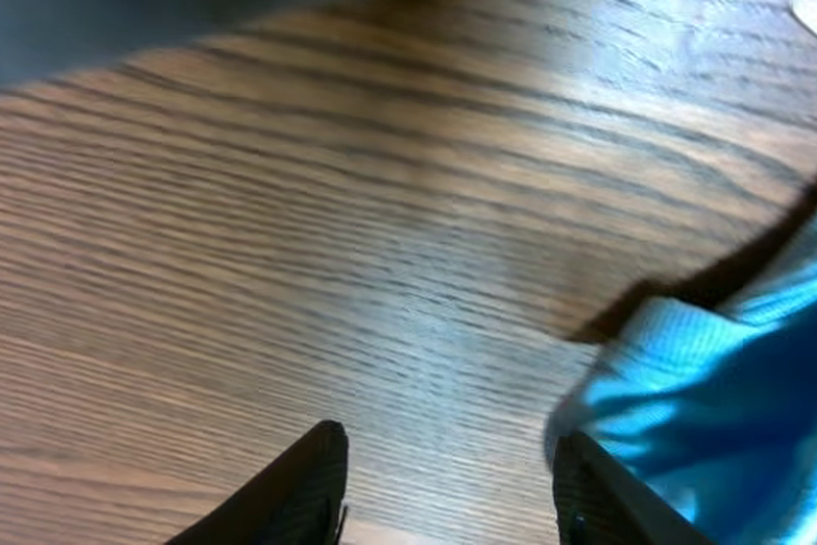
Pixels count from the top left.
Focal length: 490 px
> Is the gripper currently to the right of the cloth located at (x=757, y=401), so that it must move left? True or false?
False.
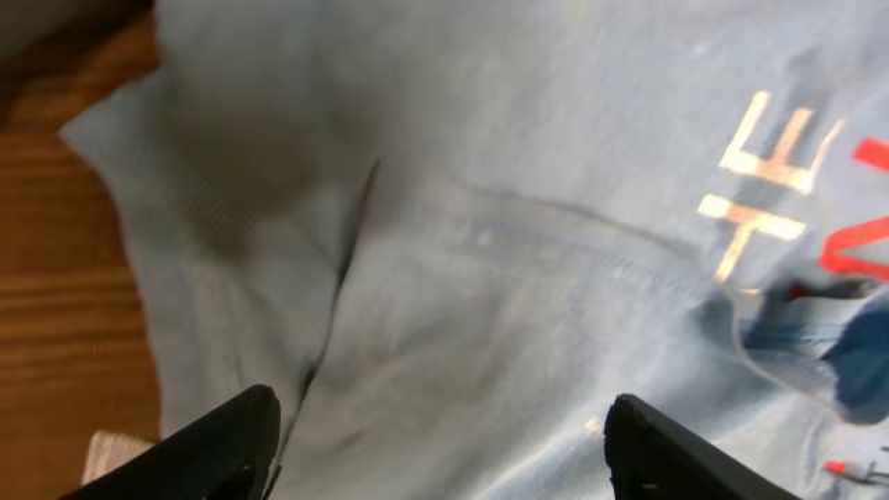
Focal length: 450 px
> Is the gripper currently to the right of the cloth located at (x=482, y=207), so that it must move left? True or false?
False.
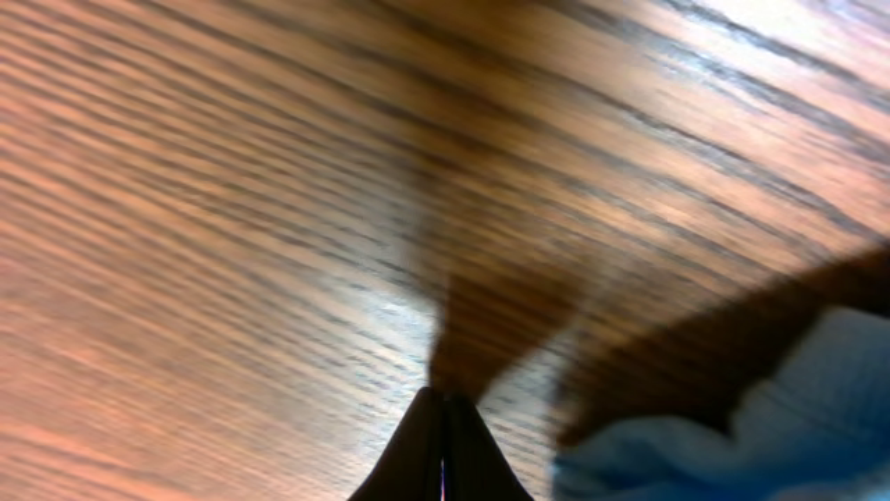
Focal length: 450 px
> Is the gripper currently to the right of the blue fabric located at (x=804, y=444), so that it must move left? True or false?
False.
